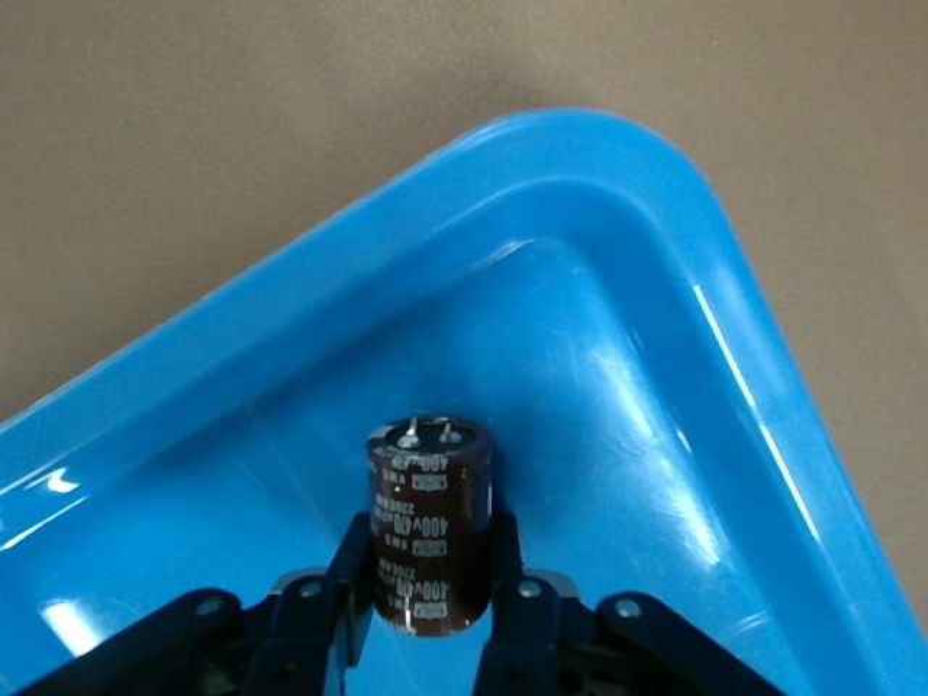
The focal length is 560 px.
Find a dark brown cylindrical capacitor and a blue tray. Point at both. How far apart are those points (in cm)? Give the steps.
Dark brown cylindrical capacitor: at (429, 460), depth ~ 12.4 cm
Blue tray: at (545, 286), depth ~ 13.9 cm
Offset in the image plane ~ 4.9 cm
Depth offset = 13.9 - 12.4 = 1.5 cm
Total distance = sqrt(offset in the image plane**2 + depth offset**2) = sqrt(4.9**2 + 1.5**2) = 5.1 cm
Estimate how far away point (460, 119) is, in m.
0.14
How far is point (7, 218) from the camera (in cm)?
14.5
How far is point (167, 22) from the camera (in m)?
0.13
